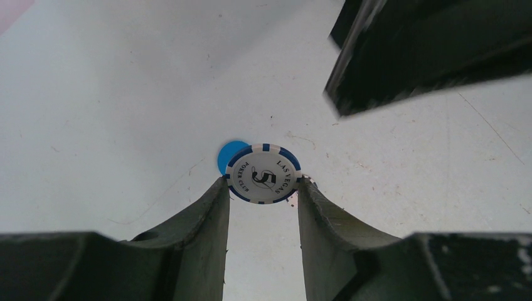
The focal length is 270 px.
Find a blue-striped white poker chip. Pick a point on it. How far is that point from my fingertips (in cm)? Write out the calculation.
Where the fingertips would meet: pixel (264, 183), depth ≈ 14.9 cm
Blue-striped white poker chip: pixel (263, 170), depth ≈ 13.9 cm
Ahead = object depth − fingertip depth = 13.9 − 14.9 = -1.0 cm
Right of the fingertips ≈ 0.0 cm
Down from the fingertips ≈ -0.8 cm
Distance = √(ahead² + right² + down²) = √((-1.0)² + 0.0² + (-0.8)²) = 1.3 cm
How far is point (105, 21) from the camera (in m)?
0.400
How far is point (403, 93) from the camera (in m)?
0.088
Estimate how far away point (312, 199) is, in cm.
10.6
